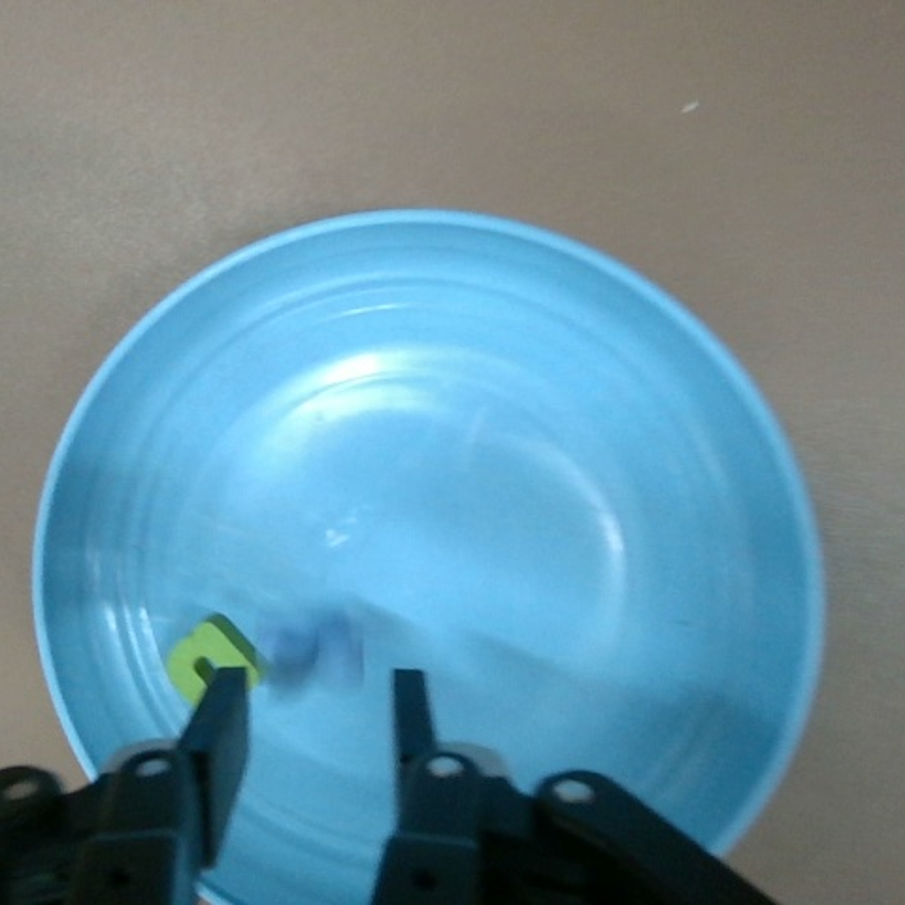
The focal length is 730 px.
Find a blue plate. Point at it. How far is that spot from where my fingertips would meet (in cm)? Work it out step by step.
Where the fingertips would meet: pixel (316, 736), depth: about 16.4 cm
Blue plate: pixel (508, 378), depth: about 19.2 cm
Forward = object depth - fingertip depth = 19.2 - 16.4 = 2.8 cm
Right of the fingertips: about 4.9 cm
Down from the fingertips: about -8.4 cm
Straight-line distance = sqrt(forward^2 + right^2 + down^2) = sqrt(2.8^2 + 4.9^2 + (-8.4)^2) = 10.1 cm
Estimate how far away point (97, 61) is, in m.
0.202
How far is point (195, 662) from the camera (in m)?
0.214
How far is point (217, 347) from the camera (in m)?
0.196
